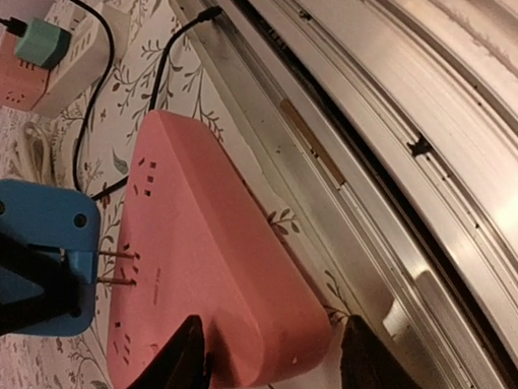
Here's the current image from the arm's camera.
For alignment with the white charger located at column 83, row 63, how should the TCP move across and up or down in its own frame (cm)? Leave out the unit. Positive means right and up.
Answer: -16.2, +4.8
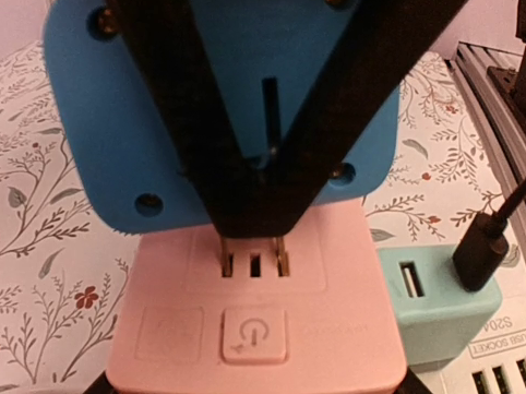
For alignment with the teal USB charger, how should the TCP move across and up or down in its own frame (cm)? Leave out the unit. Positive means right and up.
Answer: +4.7, +1.9
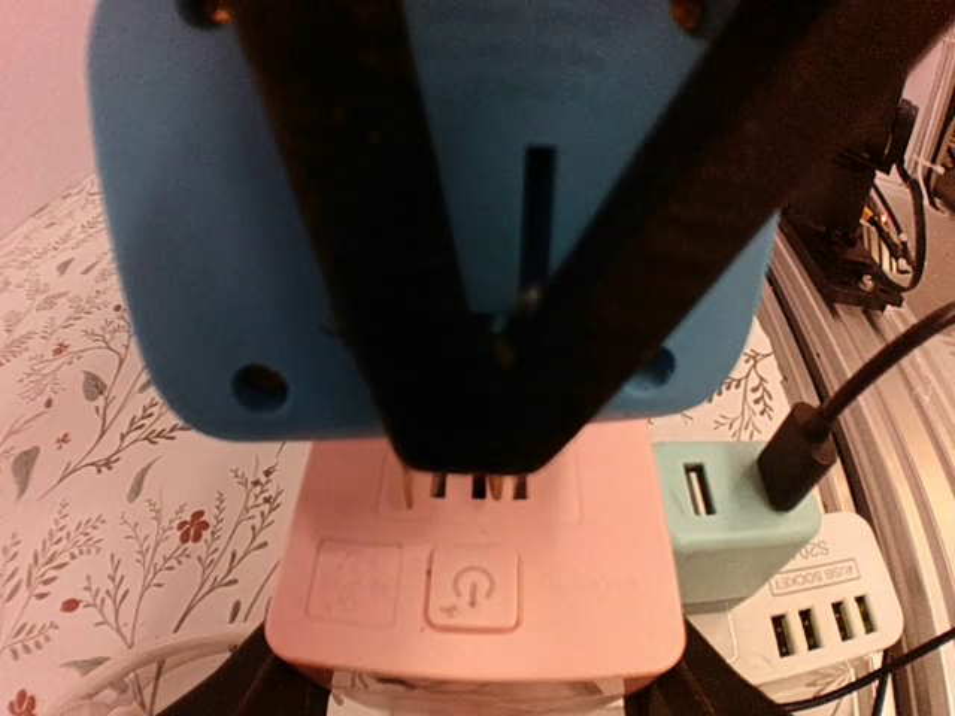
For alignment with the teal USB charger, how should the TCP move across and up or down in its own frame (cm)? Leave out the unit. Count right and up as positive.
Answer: +4.8, +2.1
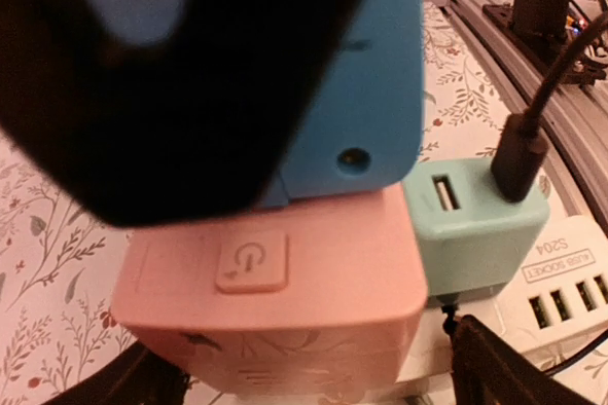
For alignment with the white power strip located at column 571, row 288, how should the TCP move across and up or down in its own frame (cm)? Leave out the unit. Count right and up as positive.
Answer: +9.2, +0.2
